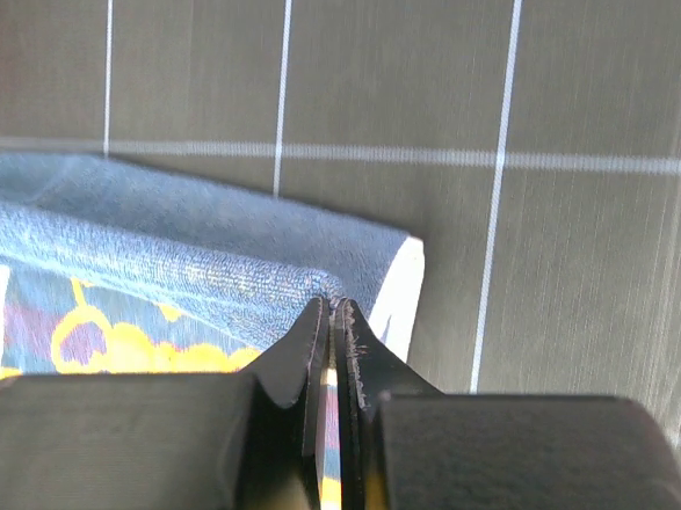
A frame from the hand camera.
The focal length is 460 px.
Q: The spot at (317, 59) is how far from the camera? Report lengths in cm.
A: Roughly 21.7 centimeters from the viewpoint.
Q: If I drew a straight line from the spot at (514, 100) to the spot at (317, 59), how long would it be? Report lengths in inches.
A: That's roughly 3.7 inches.
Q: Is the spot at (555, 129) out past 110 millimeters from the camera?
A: Yes
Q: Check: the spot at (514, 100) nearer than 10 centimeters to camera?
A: No
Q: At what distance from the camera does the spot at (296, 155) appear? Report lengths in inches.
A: 8.8 inches or so.
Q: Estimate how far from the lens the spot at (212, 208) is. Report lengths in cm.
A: It's 22.5 centimeters away.
